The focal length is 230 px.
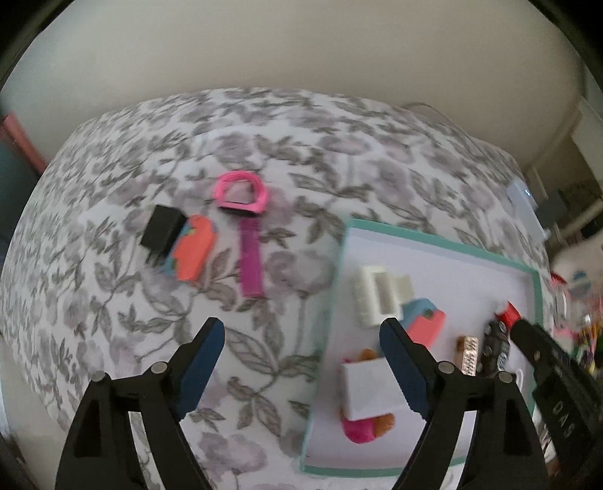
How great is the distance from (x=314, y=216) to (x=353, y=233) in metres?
0.046

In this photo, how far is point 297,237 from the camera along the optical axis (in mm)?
240

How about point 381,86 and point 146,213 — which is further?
point 381,86

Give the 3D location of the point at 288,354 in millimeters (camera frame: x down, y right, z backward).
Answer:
(86, -11, -198)

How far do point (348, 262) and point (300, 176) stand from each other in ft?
0.399

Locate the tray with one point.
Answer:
(339,287)

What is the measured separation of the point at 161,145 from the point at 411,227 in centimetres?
39.8

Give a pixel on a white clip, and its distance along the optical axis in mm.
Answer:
(377,294), 187 mm

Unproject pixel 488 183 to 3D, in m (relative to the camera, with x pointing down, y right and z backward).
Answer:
(-0.127, 0.316, -0.280)

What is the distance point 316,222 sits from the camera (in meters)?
0.245

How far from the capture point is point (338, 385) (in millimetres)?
184

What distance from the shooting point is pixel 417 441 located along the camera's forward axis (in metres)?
0.157

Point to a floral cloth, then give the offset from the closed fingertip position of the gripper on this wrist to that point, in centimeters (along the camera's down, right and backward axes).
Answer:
(264, 124), offset (-23.7, -5.5, -17.5)

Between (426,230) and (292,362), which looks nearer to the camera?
(292,362)

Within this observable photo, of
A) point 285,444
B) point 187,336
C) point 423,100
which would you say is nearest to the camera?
point 285,444

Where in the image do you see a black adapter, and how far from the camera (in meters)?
[163, 230], 0.214 meters

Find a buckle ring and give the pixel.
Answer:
[260,200]

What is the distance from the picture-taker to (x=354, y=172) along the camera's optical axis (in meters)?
0.271

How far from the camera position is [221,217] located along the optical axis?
0.249 metres

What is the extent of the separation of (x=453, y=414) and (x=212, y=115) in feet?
1.493

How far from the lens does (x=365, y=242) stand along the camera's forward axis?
234 mm

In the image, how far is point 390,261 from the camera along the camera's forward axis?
0.743 feet
